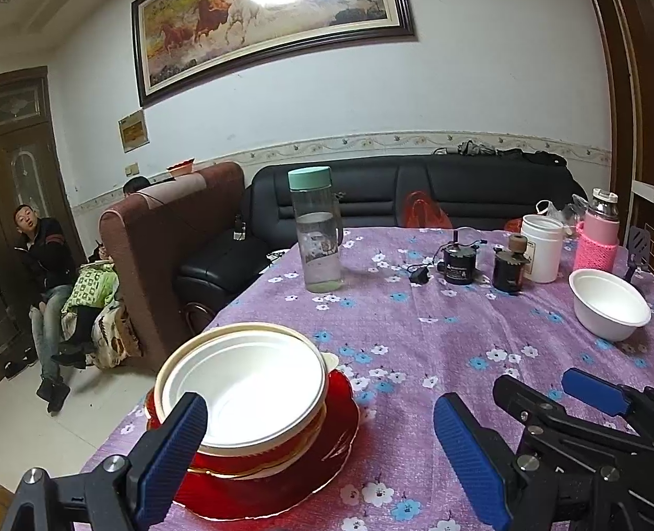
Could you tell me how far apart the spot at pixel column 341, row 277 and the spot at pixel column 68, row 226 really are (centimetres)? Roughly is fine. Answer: 326 cm
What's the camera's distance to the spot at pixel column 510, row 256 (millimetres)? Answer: 489 mm
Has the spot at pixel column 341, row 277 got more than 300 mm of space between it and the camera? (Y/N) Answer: Y
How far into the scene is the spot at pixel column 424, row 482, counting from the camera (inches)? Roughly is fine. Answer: 9 in
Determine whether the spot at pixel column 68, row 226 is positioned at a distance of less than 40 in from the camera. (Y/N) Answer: N
